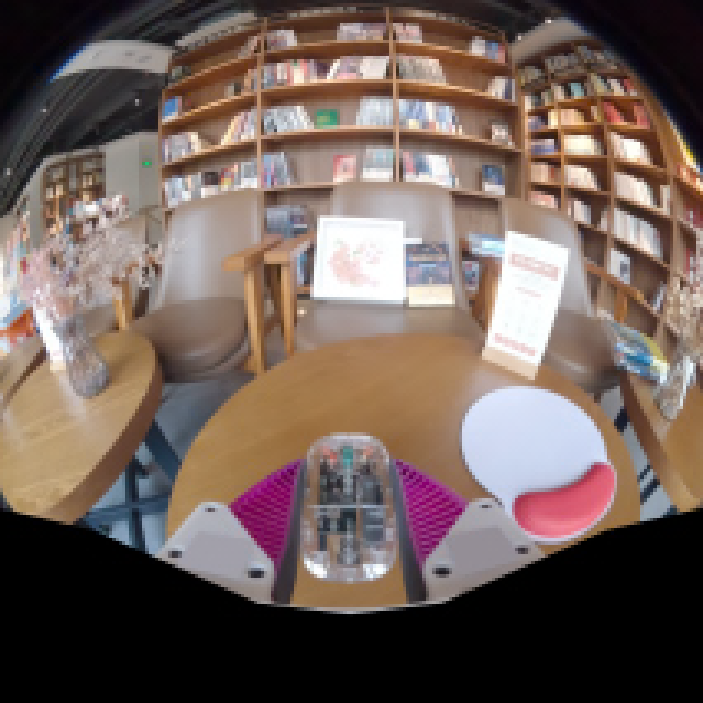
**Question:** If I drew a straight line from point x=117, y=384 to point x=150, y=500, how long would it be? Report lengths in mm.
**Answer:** 436 mm

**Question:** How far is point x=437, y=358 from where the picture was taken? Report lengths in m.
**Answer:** 0.470 m

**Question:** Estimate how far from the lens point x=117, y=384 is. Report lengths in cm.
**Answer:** 39.0 cm

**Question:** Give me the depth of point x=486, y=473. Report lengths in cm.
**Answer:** 27.1 cm

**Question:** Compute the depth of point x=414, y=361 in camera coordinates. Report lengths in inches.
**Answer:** 18.3 in

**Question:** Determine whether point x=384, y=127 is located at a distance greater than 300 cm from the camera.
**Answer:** nope

